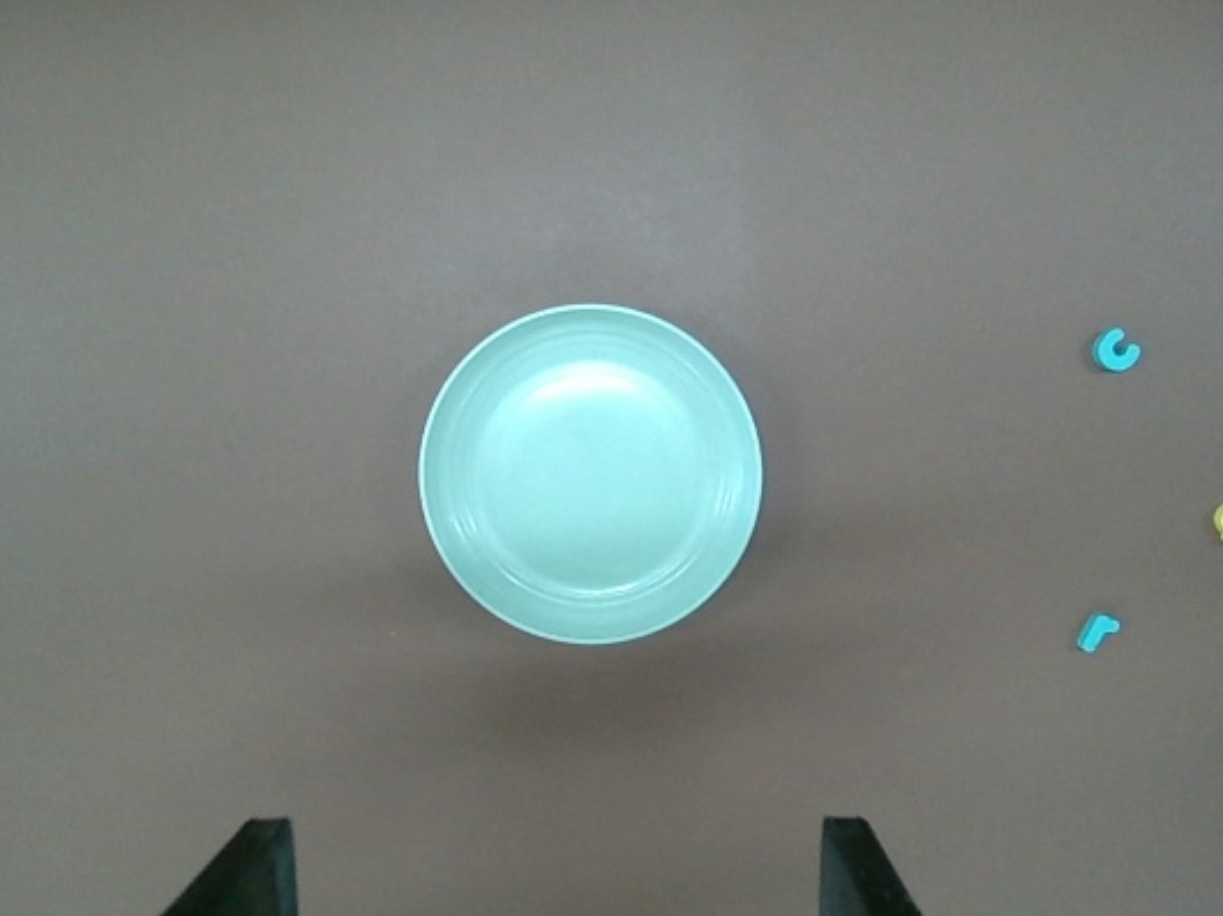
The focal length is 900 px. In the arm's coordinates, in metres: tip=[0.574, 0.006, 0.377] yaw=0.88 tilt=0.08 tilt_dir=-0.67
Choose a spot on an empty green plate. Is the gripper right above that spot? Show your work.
Empty green plate: pixel (591, 474)
Spot straight below the gripper: (598, 500)
Gap right in the image ≈ -0.004 m
Gap up in the image ≈ 0.016 m
Image right, in the arm's axes = (cos(yaw), sin(yaw)) = (cos(0.88), sin(0.88)) = (0.637, 0.771)
Image up, in the arm's axes = (-sin(yaw), cos(yaw)) = (-0.771, 0.637)
Move = gap right × image right + gap up × image up = -0.004 × (0.637, 0.771) + 0.016 × (-0.771, 0.637) = (-0.015, 0.007) m
Target = tip + move = (0.574, 0.006) + (-0.015, 0.007) = (0.559, 0.013) m
Length of the move = √((-0.015)² + 0.007²) = 0.017 m
Lined up (within 0.02 m)? 0.017 < 0.02, so yes
